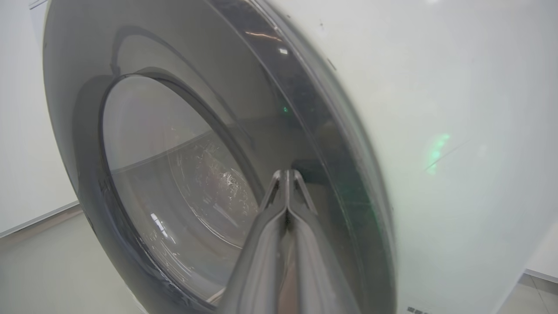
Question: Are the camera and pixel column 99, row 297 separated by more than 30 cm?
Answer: yes

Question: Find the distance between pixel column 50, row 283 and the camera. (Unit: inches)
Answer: 24.2

